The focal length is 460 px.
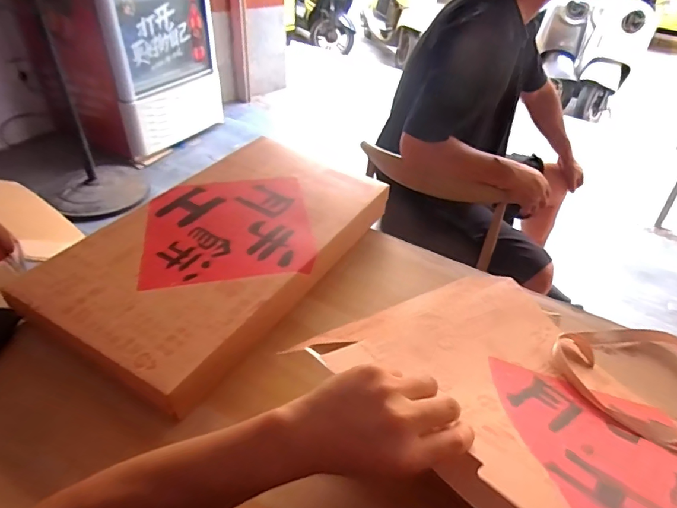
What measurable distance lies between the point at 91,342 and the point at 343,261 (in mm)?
346

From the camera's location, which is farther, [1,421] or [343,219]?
[343,219]

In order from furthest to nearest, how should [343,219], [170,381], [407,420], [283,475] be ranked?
[343,219] > [170,381] > [283,475] > [407,420]

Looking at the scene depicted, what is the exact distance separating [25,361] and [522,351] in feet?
1.951

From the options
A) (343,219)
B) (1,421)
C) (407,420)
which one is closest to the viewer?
(407,420)

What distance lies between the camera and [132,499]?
0.354m

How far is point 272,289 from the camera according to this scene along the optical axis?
1.941ft

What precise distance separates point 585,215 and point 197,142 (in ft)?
7.016

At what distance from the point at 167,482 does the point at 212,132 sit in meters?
2.606

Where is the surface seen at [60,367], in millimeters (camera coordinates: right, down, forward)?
(-334, 137, 586)

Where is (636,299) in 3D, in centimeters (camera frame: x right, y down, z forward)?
(116.5, 17.8, 168.7)

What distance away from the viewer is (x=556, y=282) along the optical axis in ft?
5.616

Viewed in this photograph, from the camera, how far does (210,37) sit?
2.571 metres

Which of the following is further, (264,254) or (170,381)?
(264,254)

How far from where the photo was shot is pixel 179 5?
2.314 meters

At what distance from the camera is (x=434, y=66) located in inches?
37.62

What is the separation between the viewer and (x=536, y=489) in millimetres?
321

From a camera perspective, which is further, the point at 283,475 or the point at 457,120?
the point at 457,120

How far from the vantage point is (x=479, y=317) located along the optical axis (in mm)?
559

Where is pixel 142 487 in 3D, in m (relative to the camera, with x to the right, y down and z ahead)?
(-0.146, 0.176, 0.357)

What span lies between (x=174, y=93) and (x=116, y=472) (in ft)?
7.828

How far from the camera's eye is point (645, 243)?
210.0 cm

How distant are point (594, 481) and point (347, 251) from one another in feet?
1.517
